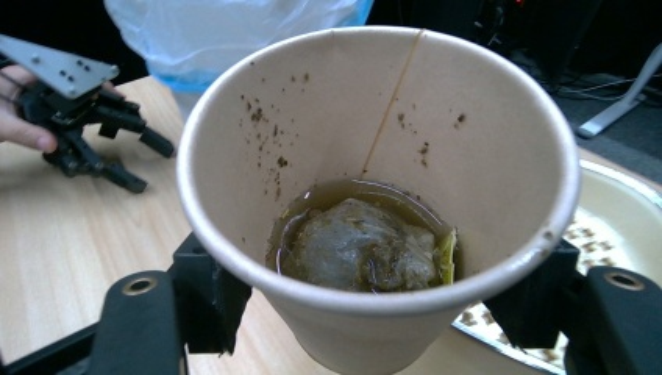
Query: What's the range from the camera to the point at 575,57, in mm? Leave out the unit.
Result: 1775
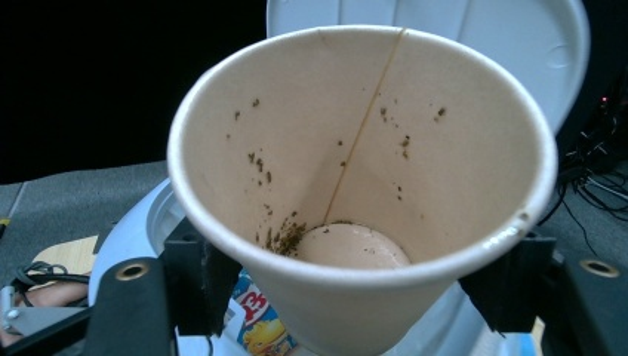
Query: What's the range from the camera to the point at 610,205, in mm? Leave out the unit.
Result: 1449
